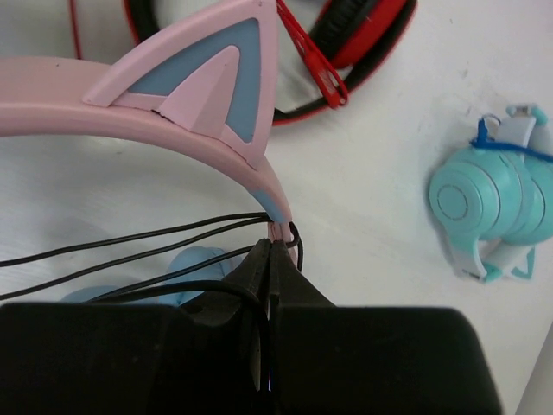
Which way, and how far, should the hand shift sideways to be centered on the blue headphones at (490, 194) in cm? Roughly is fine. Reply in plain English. 17 centimetres to the right, approximately.
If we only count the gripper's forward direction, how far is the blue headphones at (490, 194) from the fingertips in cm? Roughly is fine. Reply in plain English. Looks like 10 centimetres.
